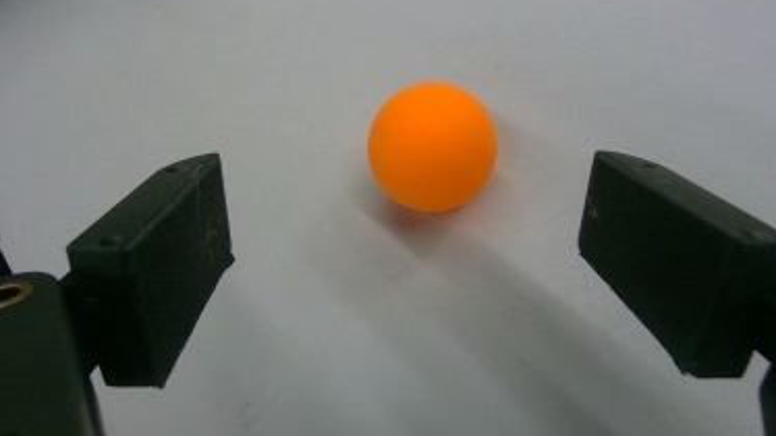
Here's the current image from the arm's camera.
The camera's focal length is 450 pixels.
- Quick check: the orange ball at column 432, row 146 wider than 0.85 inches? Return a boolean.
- true
